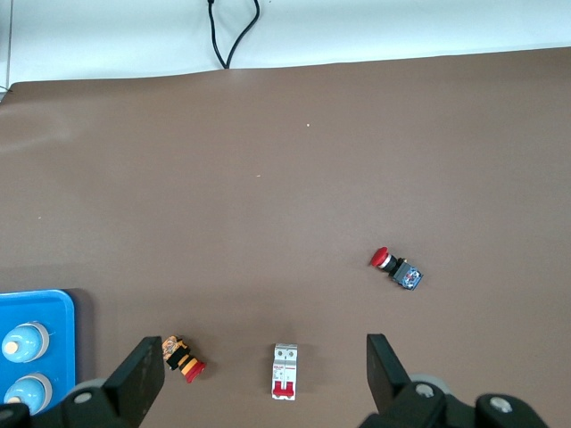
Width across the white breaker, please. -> 33 mm, roughly.
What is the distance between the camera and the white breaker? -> 540 mm.
